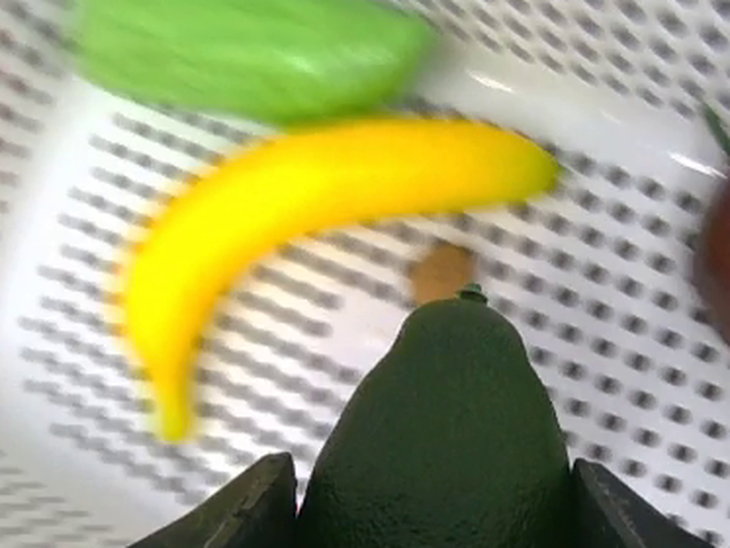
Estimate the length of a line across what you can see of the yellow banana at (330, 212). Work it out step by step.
Actual span ≈ 13.7 cm
Endpoints: (128, 349), (469, 120)
Span in the image = √((469 - 128)² + (349 - 120)²) = 411 px
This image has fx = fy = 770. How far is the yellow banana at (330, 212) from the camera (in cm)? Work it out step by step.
Distance from the camera = focal length × actual span / span in the image = 770 × 13.7 / 411 = 25.7 cm
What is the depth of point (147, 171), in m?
0.288
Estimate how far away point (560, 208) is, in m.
0.252
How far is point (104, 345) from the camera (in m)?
0.294
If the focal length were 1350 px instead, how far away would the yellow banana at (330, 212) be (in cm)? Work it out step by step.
Distance from the camera = focal length × actual span / span in the image = 1350 × 13.7 / 411 = 45.0 cm
